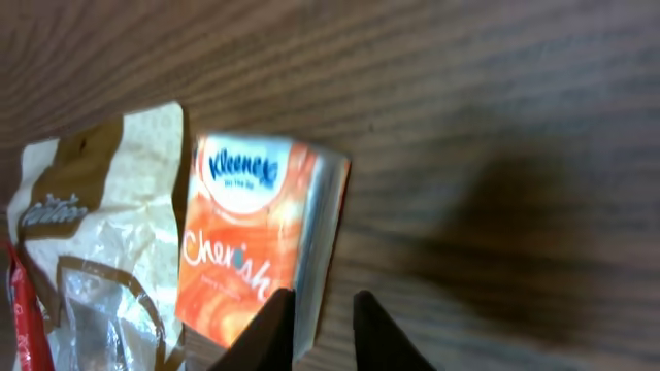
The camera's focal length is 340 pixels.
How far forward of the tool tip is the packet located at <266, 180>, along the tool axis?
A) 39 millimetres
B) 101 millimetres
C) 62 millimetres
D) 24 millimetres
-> D
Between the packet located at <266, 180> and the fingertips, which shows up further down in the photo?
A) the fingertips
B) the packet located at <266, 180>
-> A
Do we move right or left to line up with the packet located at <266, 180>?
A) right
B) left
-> B
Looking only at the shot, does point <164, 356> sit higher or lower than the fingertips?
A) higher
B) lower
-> B
